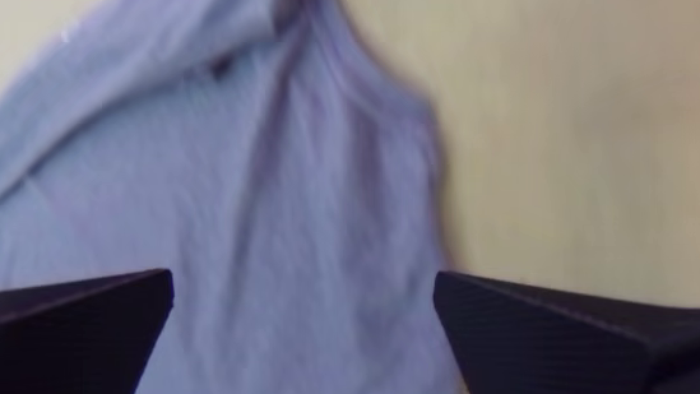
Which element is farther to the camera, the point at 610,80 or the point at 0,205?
the point at 0,205

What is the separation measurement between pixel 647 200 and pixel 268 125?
192mm

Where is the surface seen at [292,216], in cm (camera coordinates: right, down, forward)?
(-2.8, 1.0, 21.7)

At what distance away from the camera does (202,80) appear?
9.18 inches

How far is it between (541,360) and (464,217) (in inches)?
5.11

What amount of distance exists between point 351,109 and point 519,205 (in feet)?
0.301

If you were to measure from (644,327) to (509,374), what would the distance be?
35 millimetres

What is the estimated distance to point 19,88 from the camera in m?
0.250

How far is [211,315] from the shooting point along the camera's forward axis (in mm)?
229

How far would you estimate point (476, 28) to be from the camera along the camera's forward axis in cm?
19.4

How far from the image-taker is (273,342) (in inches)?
8.59

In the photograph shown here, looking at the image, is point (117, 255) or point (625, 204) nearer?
point (625, 204)

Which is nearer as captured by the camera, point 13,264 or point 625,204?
point 625,204

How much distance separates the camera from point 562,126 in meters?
0.183

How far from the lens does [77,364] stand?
62 millimetres

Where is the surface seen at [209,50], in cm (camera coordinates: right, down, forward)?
(-7.6, -8.0, 22.2)

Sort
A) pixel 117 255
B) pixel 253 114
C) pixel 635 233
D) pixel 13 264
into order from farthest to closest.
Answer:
pixel 13 264 > pixel 117 255 > pixel 253 114 > pixel 635 233

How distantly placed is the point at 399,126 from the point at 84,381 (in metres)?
0.170

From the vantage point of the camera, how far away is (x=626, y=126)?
0.173 m

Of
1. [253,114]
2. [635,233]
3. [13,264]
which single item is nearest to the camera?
[635,233]

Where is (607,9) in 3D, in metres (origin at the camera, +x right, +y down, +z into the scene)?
(0.129, -0.089, 0.174)

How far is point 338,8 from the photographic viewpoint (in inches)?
8.32

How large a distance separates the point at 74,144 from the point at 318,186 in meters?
0.183
